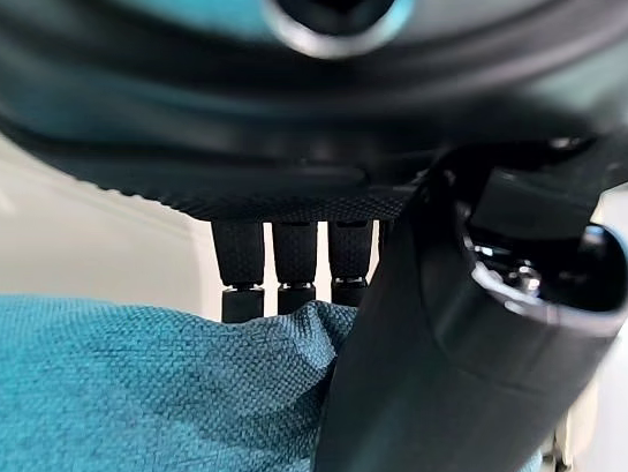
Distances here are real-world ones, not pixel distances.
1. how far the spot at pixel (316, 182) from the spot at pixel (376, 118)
~21 mm.
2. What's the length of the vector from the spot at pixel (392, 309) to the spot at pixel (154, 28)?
~70 mm.
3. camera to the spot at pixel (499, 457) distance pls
~77 mm.
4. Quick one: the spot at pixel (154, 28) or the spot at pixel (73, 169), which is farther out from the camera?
The spot at pixel (73, 169).
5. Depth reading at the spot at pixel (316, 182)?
~79 mm.
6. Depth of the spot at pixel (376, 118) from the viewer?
~63 mm.
